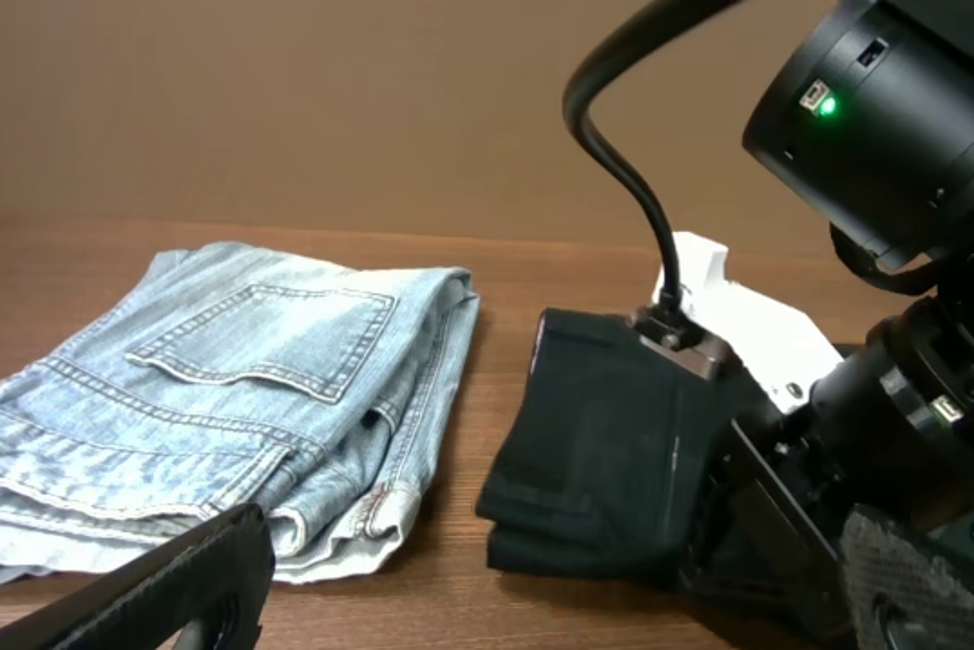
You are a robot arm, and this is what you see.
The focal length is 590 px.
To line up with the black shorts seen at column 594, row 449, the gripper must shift right.
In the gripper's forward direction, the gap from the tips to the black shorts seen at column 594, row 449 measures 0.20 meters.
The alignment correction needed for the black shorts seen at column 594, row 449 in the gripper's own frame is 0.02 meters right and 0.14 meters down.
